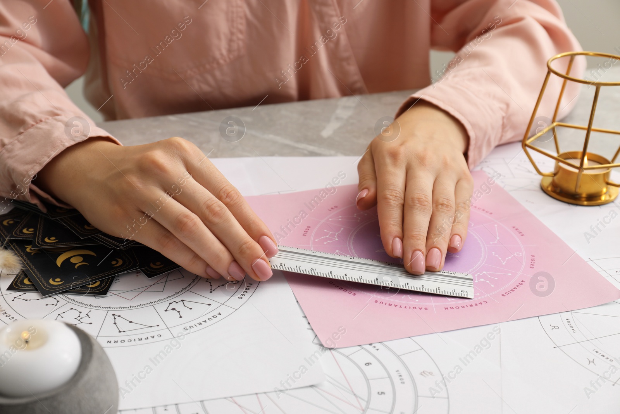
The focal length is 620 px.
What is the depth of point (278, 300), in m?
0.438
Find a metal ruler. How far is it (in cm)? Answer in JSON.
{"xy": [371, 272], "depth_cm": 45.4}
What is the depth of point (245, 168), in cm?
59.8
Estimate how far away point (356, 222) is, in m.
0.519
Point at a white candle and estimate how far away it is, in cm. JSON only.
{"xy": [584, 164], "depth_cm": 54.3}
